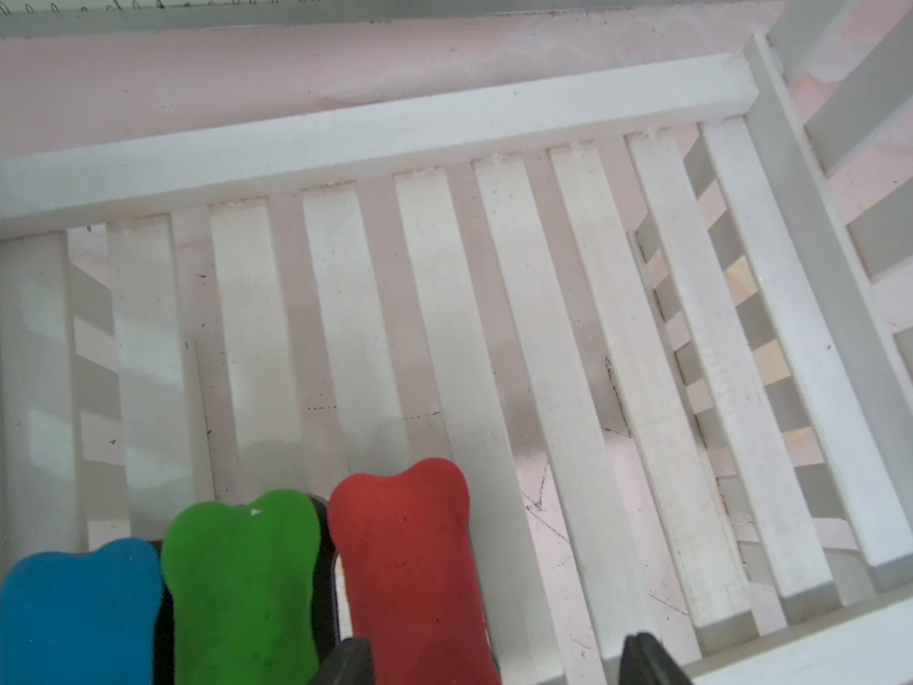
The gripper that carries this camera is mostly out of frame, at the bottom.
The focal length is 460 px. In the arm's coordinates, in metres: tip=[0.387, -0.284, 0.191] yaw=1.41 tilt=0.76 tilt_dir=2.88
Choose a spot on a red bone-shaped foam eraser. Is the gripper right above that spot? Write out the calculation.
Red bone-shaped foam eraser: at (417, 618)
Where the gripper would land: (489, 641)
Offset right in the image ~ -0.019 m
Offset up in the image ~ 0.005 m
Image right, in the arm's axes = (cos(yaw), sin(yaw)) = (cos(1.41), sin(1.41)) = (0.160, 0.987)
Image up, in the arm's axes = (-sin(yaw), cos(yaw)) = (-0.987, 0.160)
Move = offset right * image right + offset up * image up = -0.019 * (0.160, 0.987) + 0.005 * (-0.987, 0.160) = (-0.008, -0.018) m
Goal = tip + move = (0.387, -0.284) + (-0.008, -0.018) = (0.379, -0.302) m
Length of the move = sqrt((-0.008)**2 + (-0.018)**2) = 0.01970 m
Lined up (within 0.02 m)? 0.01970 < 0.02, so yes
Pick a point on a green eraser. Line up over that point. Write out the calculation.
Green eraser: at (239, 641)
Where the gripper would land: (489, 641)
Offset right in the image ~ -0.061 m
Offset up in the image ~ 0.001 m
Image right, in the arm's axes = (cos(yaw), sin(yaw)) = (cos(1.41), sin(1.41)) = (0.160, 0.987)
Image up, in the arm's axes = (-sin(yaw), cos(yaw)) = (-0.987, 0.160)
Move = offset right * image right + offset up * image up = -0.061 * (0.160, 0.987) + 0.001 * (-0.987, 0.160) = (-0.011, -0.060) m
Goal = tip + move = (0.387, -0.284) + (-0.011, -0.060) = (0.376, -0.344) m
Length of the move = sqrt((-0.011)**2 + (-0.060)**2) = 0.061 m
Lined up before the move (within 0.02 m)? 0.061 >= 0.02, so no
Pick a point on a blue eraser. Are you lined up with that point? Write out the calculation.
Blue eraser: at (77, 676)
Where the gripper would land: (489, 641)
Offset right in the image ~ -0.096 m
Offset up in the image ~ -0.005 m
Image right, in the arm's axes = (cos(yaw), sin(yaw)) = (cos(1.41), sin(1.41)) = (0.160, 0.987)
Image up, in the arm's axes = (-sin(yaw), cos(yaw)) = (-0.987, 0.160)
Move = offset right * image right + offset up * image up = -0.096 * (0.160, 0.987) + (-0.005) * (-0.987, 0.160) = (-0.010, -0.096) m
Goal = tip + move = (0.387, -0.284) + (-0.010, -0.096) = (0.377, -0.380) m
Length of the move = sqrt((-0.010)**2 + (-0.096)**2) = 0.097 m
Lined up (within 0.02 m)? 0.097 >= 0.02, so no
